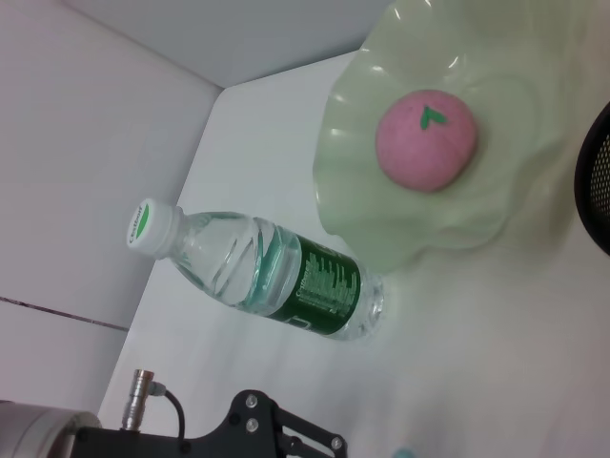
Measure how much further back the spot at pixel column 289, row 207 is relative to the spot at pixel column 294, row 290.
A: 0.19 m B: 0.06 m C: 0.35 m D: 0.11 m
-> A
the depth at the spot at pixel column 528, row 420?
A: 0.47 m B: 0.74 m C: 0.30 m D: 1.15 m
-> C
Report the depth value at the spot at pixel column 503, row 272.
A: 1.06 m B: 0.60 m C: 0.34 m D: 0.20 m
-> C
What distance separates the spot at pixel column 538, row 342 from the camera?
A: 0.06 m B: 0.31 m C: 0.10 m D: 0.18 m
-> B
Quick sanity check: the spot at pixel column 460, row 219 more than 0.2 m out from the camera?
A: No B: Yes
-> B
